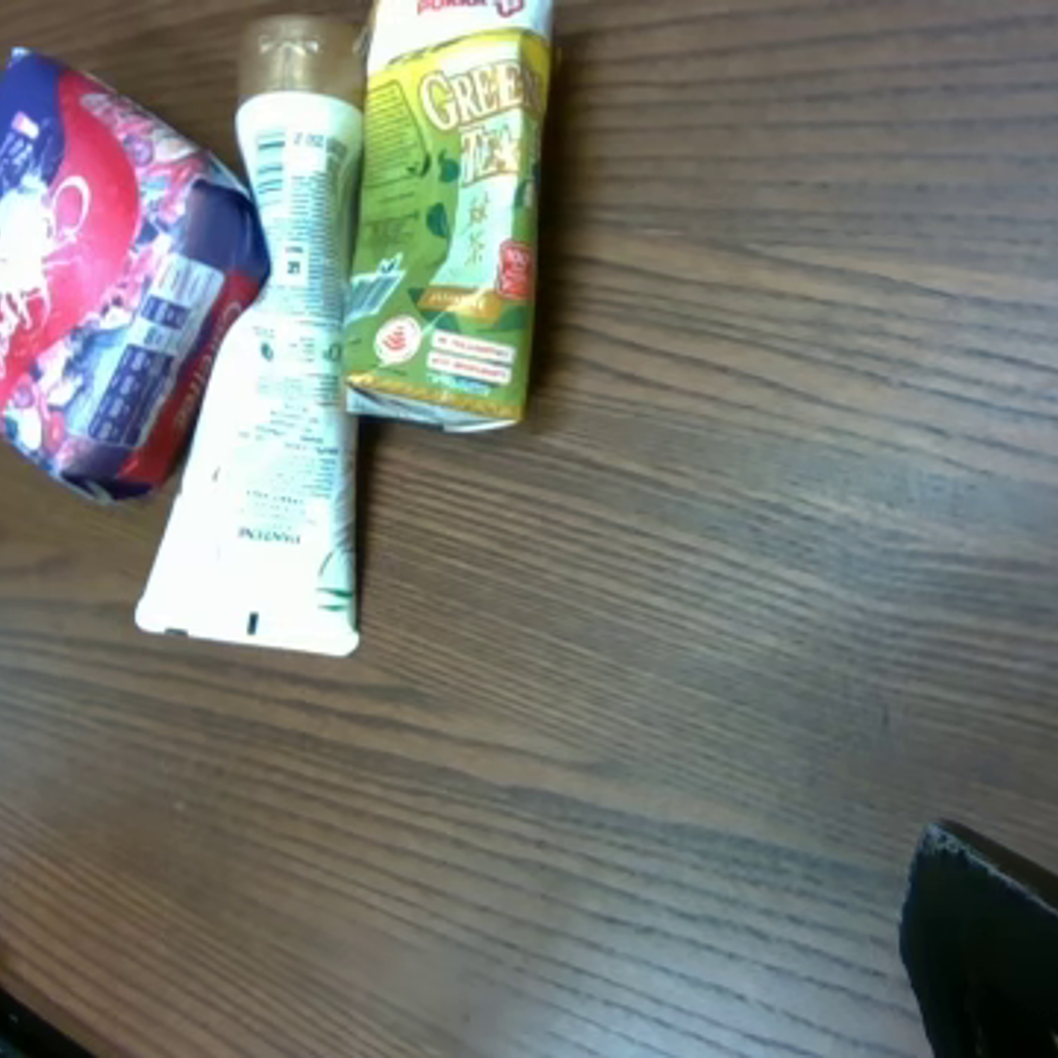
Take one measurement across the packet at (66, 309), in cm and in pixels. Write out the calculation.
Actual size ~ 12.7 cm
Endpoints: (5, 433), (162, 120)
Size in the image = sqrt((162 - 5)**2 + (433 - 120)**2) = 350 px
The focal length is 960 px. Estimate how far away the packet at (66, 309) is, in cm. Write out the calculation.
Depth = focal length * actual size / size in the image = 960 * 12.7 / 350 = 34.8 cm
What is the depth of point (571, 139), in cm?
31.0
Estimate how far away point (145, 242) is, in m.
0.33
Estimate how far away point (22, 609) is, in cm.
43.2
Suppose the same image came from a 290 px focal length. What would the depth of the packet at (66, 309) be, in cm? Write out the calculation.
Depth = focal length * actual size / size in the image = 290 * 12.7 / 350 = 10.5 cm
